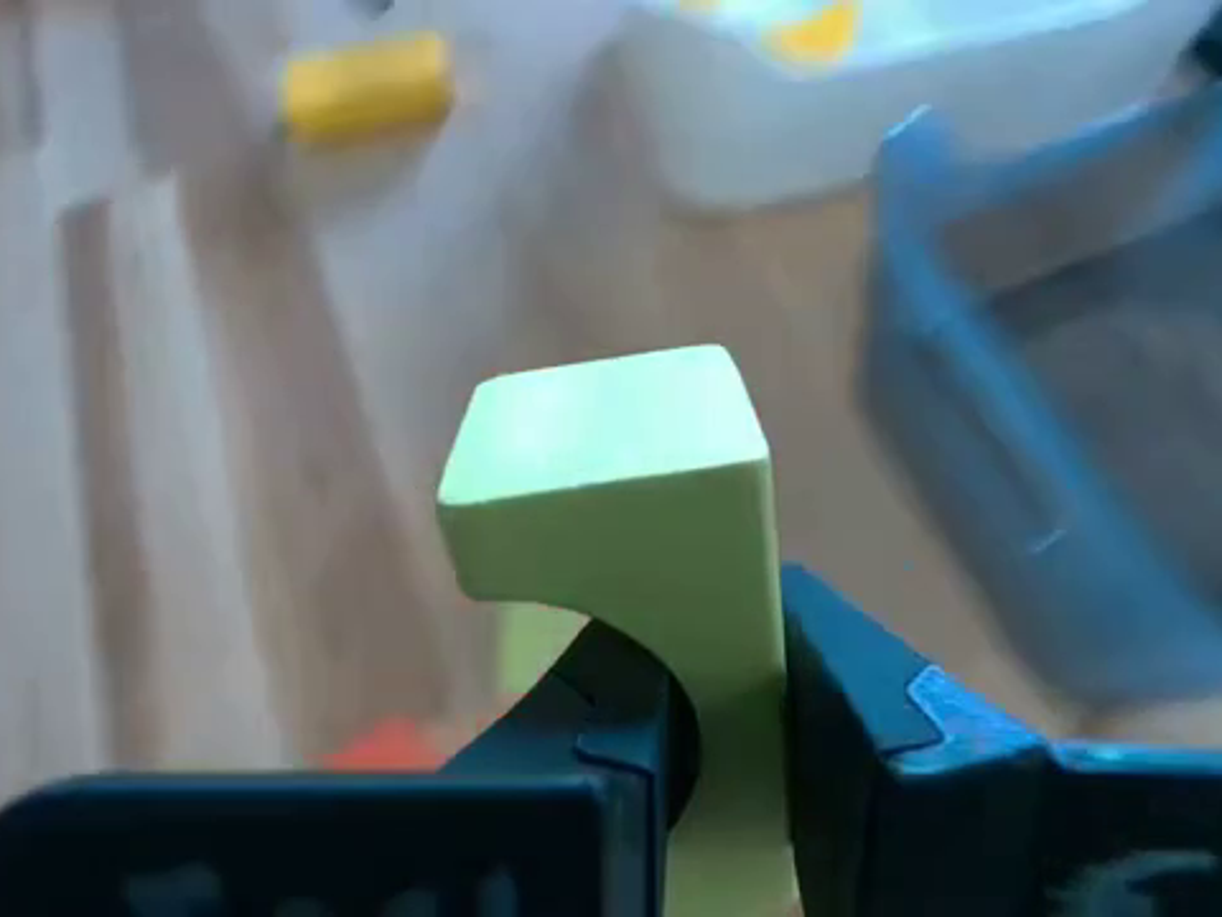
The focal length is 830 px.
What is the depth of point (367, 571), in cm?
22.8
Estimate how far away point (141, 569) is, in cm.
23.1
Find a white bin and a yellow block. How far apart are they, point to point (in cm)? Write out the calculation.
White bin: at (767, 126), depth ≈ 24.7 cm
Yellow block: at (360, 90), depth ≈ 30.5 cm
Offset in the image plane ≈ 14.6 cm
Depth offset = 30.5 - 24.7 = 5.8 cm
Straight-line distance = √(offset in the image plane² + depth offset²) = √(14.6² + 5.8²) = 15.7 cm
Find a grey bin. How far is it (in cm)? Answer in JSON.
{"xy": [1146, 370], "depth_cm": 24.7}
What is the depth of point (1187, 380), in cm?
24.4
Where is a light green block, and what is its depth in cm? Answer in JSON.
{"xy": [604, 492], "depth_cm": 7.7}
